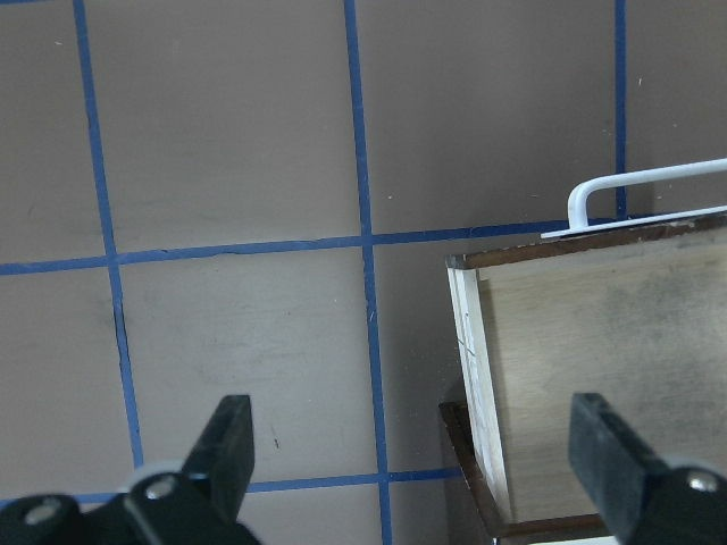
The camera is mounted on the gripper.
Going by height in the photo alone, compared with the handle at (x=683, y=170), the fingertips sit lower.
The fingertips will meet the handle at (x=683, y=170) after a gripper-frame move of 19.1 cm right, 6.4 cm up and 21.6 cm forward.
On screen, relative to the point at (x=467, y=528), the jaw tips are higher.
